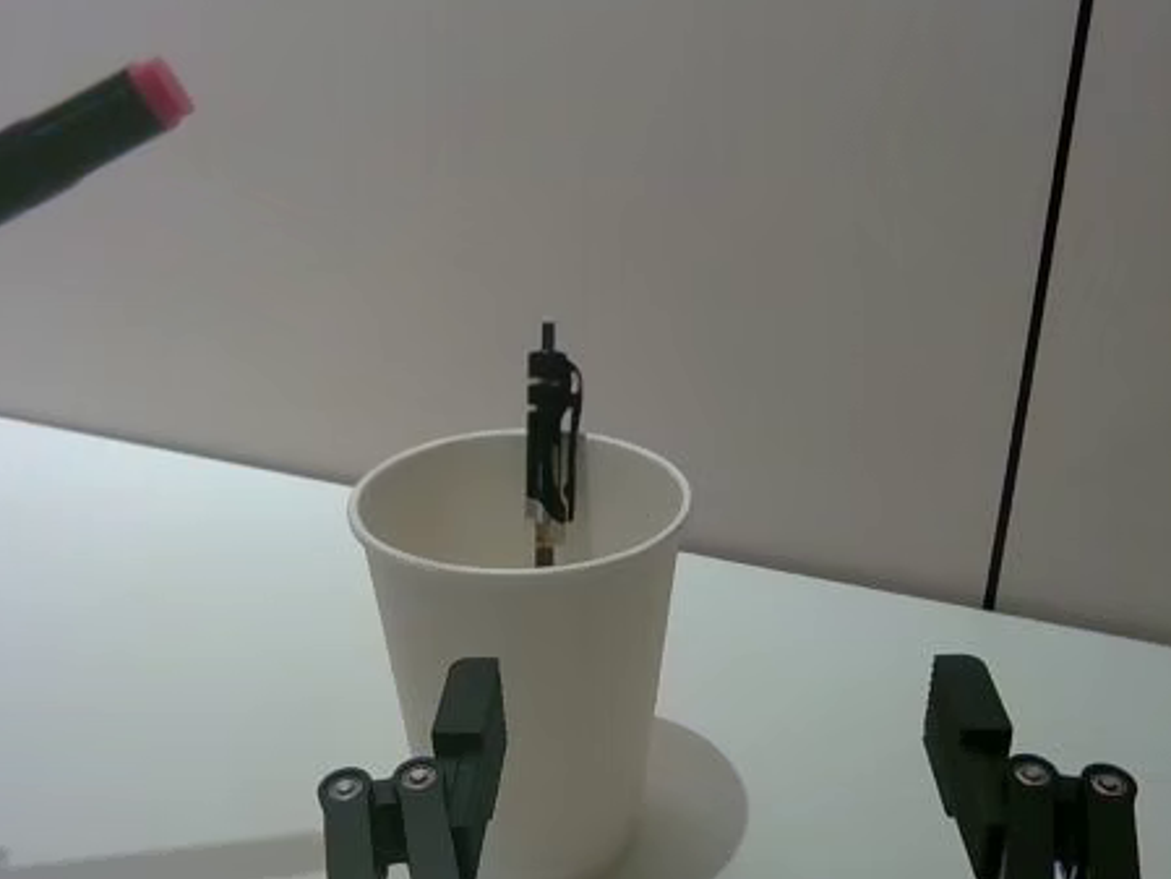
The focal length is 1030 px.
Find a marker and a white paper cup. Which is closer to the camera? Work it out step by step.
Marker: at (35, 157), depth ≈ 19.9 cm
White paper cup: at (575, 632), depth ≈ 24.1 cm
Compare the depths: 19.9 < 24.1
Closer: marker
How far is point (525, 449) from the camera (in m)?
0.304
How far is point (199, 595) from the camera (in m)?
0.436
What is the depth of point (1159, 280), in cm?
36.8
